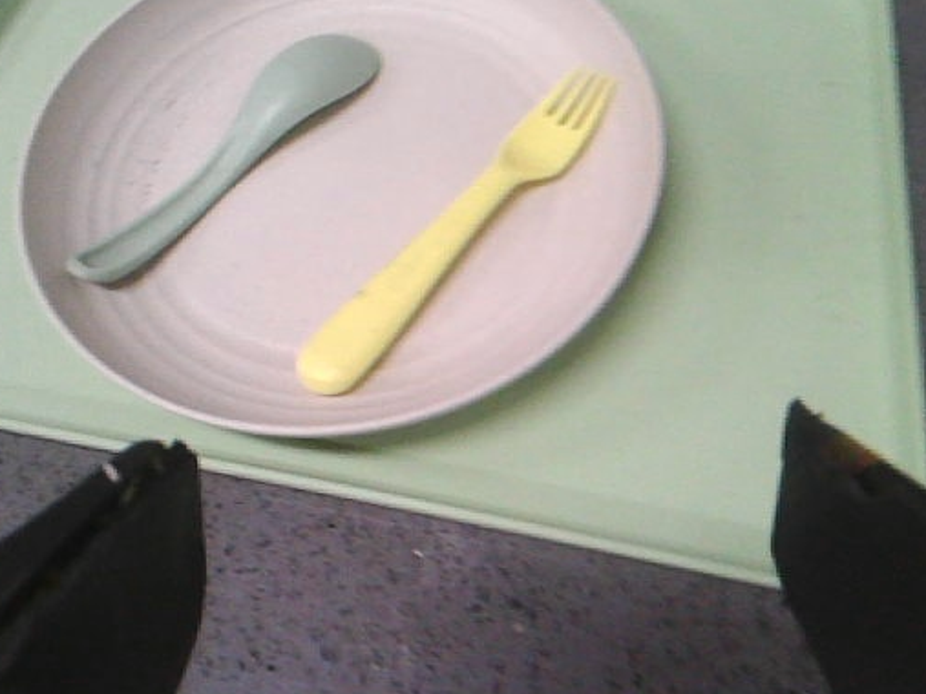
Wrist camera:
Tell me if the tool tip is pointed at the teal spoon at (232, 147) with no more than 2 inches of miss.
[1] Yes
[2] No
[2]
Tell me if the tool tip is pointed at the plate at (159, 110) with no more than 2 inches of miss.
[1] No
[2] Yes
[1]
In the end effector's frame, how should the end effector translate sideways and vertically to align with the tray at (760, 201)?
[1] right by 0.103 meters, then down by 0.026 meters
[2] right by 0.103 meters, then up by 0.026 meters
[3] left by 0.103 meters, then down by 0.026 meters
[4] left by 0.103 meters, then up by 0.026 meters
[1]
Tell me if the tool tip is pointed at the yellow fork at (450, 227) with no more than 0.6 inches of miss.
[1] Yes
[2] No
[2]
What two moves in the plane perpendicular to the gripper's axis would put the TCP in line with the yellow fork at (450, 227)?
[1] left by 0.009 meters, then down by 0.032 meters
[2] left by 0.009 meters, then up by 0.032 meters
[1]
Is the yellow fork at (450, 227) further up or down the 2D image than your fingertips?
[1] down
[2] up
[2]
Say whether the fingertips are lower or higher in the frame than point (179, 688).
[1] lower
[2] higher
[2]
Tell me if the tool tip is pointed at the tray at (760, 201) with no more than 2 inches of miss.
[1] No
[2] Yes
[1]
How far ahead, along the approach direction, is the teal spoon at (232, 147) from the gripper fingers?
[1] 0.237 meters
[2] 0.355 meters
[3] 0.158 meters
[1]
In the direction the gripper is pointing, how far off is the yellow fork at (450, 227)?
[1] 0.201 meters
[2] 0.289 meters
[1]
